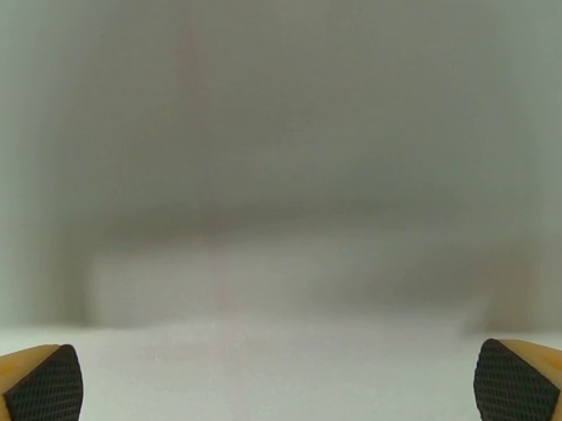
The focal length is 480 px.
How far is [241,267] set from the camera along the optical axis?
103 mm

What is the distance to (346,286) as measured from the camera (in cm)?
10.4

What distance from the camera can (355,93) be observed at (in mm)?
93

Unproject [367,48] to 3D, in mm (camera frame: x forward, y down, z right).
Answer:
(90, -31, 16)

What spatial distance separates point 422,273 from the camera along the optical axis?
0.10 m

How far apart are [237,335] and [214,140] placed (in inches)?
1.71

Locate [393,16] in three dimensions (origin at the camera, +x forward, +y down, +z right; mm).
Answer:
(89, -36, 21)

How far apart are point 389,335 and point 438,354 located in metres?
0.01

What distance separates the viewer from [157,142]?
0.10m

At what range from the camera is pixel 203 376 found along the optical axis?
0.362 feet

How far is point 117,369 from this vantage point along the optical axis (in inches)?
4.33

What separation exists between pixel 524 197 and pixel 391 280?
0.03 meters

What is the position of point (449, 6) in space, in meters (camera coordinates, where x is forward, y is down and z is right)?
(0.088, -0.038, 0.031)

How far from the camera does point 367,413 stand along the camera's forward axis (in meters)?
0.11

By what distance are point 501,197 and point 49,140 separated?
0.09 m

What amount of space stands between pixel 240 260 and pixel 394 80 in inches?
1.89

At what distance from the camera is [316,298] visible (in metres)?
0.10

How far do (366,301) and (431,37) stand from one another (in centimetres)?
5.5
